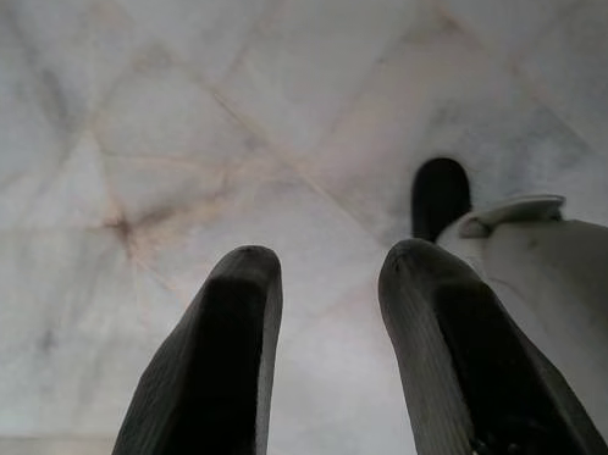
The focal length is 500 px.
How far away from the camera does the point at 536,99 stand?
59.6cm

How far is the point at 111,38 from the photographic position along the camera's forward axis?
2.153ft

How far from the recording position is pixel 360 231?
0.645 metres

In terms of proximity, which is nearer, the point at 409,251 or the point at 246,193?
the point at 409,251

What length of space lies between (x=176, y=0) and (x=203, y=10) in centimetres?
3.8

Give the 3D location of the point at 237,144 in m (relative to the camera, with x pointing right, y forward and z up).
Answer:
(-0.087, 0.650, 0.108)

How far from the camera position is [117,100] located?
66.6 cm

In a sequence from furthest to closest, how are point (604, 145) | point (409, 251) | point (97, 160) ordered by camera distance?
point (97, 160), point (604, 145), point (409, 251)

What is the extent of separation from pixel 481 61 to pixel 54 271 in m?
0.647

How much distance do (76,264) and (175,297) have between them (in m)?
0.156

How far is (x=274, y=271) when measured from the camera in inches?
4.09

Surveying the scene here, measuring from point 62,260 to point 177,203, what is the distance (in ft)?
0.661

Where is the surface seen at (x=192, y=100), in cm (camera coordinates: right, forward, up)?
(-14.6, 65.1, 16.6)

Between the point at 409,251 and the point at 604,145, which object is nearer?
the point at 409,251

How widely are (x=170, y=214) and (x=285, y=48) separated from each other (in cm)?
26.6

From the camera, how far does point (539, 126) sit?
60.0 cm

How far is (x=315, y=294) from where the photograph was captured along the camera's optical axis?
26.23 inches

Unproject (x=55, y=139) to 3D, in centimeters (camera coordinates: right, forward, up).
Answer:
(-34.6, 69.0, 12.3)

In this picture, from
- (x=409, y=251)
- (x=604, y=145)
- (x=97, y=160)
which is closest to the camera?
(x=409, y=251)

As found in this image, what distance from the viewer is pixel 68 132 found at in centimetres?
68.5

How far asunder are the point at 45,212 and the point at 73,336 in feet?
0.614

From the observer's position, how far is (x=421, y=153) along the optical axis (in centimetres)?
62.1
